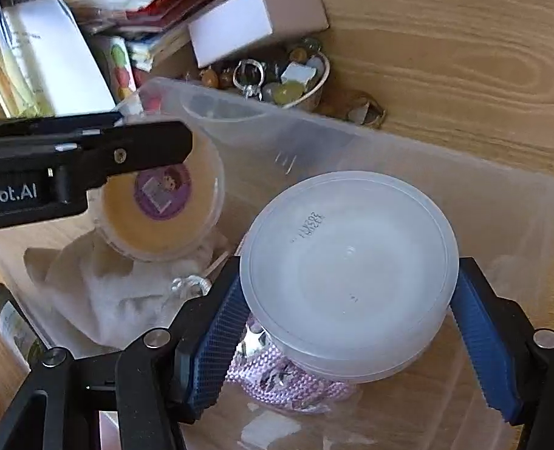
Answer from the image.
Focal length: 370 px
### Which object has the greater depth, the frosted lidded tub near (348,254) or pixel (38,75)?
Pixel (38,75) is the more distant one.

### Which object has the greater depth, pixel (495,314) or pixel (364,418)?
Pixel (364,418) is the more distant one.

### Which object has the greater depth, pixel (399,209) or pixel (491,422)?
Pixel (491,422) is the more distant one.

